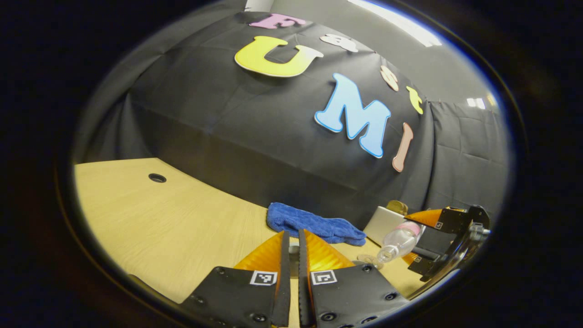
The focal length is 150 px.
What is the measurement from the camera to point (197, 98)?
392 mm

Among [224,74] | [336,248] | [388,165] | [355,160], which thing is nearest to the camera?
[336,248]

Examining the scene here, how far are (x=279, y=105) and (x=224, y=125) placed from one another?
0.21 m

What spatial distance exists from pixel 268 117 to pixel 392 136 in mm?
639

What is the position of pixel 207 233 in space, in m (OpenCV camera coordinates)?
(-0.154, 0.135, 0.209)

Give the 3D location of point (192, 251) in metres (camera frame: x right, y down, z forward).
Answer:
(-0.146, 0.139, 0.145)

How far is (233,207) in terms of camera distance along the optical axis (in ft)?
1.28

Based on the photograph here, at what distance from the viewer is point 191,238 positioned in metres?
0.17

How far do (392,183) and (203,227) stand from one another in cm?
83.3

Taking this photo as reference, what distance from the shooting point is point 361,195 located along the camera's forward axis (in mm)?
590

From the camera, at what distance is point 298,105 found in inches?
19.04

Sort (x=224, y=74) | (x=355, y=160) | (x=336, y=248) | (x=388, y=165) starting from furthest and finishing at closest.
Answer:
(x=388, y=165), (x=355, y=160), (x=224, y=74), (x=336, y=248)

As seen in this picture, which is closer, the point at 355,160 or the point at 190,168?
the point at 190,168

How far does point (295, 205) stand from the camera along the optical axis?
52.2cm

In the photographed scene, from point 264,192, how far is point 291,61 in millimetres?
602

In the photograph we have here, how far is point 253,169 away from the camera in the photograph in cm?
47.2

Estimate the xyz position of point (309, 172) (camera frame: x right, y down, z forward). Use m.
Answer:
(0.067, 0.015, 0.516)

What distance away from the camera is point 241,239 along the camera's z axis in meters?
0.25

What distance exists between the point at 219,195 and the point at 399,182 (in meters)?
0.88

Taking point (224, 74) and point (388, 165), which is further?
point (388, 165)

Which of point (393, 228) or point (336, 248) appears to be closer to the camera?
point (336, 248)

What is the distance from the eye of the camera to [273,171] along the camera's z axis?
1.597ft

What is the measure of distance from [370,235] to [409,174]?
1.679 feet
